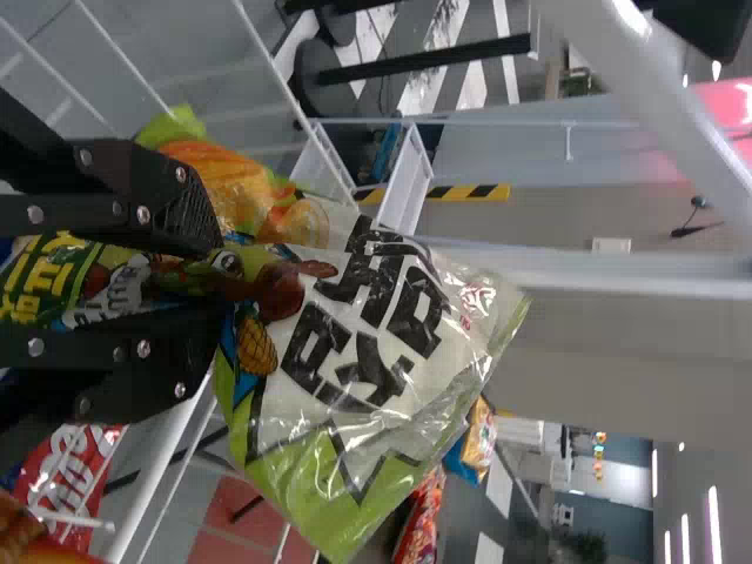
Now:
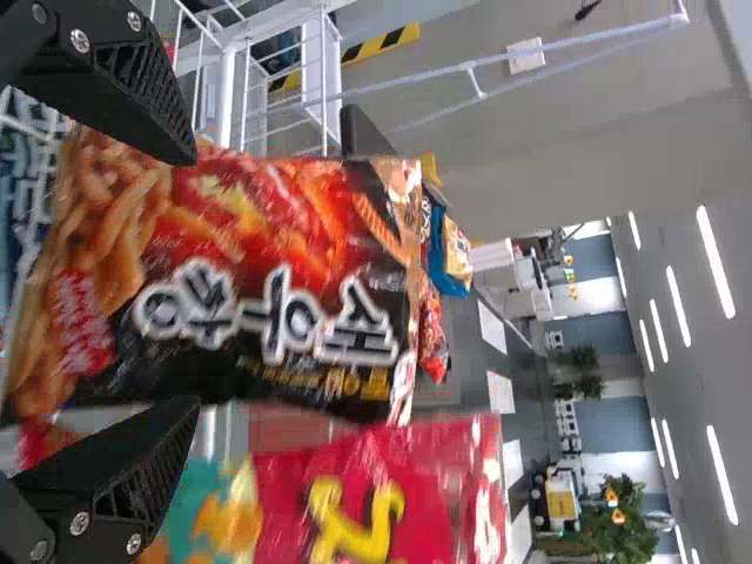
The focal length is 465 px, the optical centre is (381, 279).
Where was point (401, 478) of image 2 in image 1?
out of view
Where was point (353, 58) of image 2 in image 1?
[438, 196]
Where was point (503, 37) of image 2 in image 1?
[592, 226]
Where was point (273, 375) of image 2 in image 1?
out of view
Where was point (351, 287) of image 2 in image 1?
out of view
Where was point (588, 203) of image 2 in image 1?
[639, 418]
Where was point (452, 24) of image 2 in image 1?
[544, 197]
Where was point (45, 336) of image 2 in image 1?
out of view
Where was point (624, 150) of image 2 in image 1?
[695, 385]
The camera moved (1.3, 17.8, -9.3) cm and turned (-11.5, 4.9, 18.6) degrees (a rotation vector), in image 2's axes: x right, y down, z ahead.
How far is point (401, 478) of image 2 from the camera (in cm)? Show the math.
Match in image 1: out of view, so can't triangulate
Depth ~ 21.3 cm
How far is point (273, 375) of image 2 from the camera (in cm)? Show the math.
Match in image 1: out of view, so can't triangulate
Depth ~ 23.4 cm
